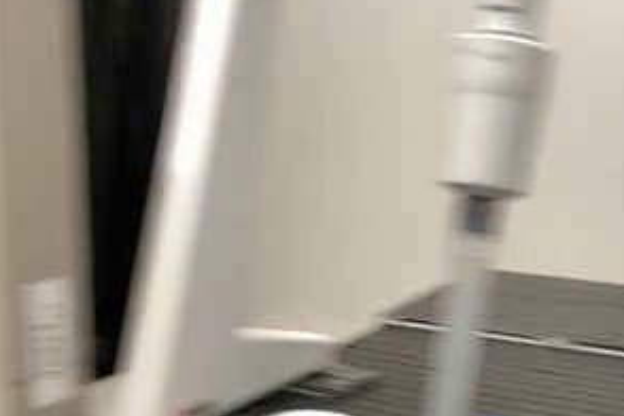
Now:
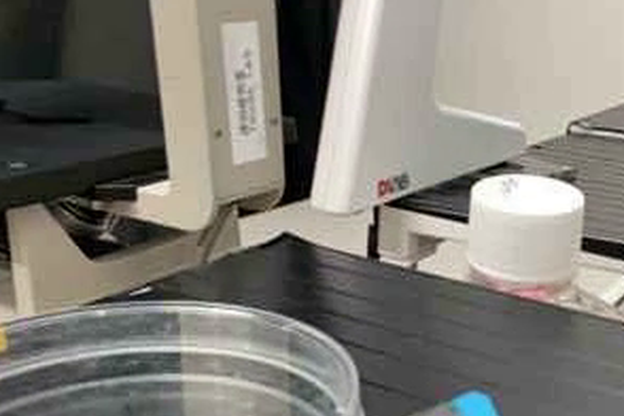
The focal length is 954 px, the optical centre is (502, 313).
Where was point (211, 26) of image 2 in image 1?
[12, 288]
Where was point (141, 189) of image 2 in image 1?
out of view
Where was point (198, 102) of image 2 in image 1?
[0, 355]
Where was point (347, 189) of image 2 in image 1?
out of view
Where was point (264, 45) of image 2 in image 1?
[72, 292]
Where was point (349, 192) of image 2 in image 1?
out of view
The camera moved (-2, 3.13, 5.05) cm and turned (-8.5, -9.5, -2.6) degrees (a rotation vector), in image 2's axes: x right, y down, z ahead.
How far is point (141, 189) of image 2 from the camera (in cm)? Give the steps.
In image 1: out of view, so can't triangulate
Estimated depth ≈ 43.1 cm
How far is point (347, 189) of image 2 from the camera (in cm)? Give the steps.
In image 1: out of view, so can't triangulate
Estimated depth ≈ 41.6 cm
